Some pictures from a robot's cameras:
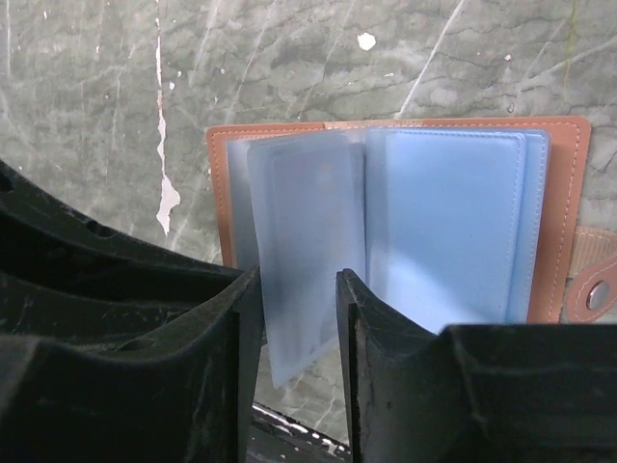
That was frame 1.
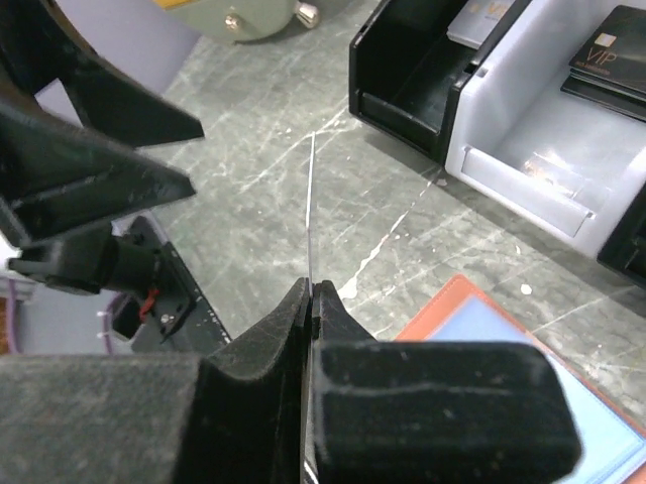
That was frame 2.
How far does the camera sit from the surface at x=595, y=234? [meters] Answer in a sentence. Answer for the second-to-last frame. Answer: The distance from the camera to the surface at x=595, y=234 is 0.144 m.
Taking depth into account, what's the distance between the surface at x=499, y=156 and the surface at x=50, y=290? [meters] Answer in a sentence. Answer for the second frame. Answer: The distance separating the surface at x=499, y=156 and the surface at x=50, y=290 is roughly 0.722 m.
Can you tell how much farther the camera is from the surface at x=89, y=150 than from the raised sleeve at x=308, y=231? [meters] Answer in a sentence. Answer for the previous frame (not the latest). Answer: Behind the raised sleeve at x=308, y=231, at a greater camera distance, sits the surface at x=89, y=150, by 0.100 m.
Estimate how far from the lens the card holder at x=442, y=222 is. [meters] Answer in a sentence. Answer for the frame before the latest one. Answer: The card holder at x=442, y=222 lies at roughly 0.146 m from the camera.
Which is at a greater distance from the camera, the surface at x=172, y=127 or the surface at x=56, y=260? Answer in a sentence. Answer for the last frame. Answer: Comparing the surface at x=172, y=127 with the surface at x=56, y=260, the object at greater depth is the surface at x=56, y=260.
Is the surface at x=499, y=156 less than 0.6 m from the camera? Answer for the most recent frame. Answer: Yes
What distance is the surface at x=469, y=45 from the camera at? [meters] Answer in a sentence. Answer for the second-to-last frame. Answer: The surface at x=469, y=45 appears at a camera distance of 0.143 m.
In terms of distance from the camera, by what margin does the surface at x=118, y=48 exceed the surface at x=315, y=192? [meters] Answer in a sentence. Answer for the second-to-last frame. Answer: The extra depth of the surface at x=118, y=48 over the surface at x=315, y=192 is 0.066 m.
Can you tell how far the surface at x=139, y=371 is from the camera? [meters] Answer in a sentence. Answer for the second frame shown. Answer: The distance from the camera to the surface at x=139, y=371 comes out to 0.033 m.
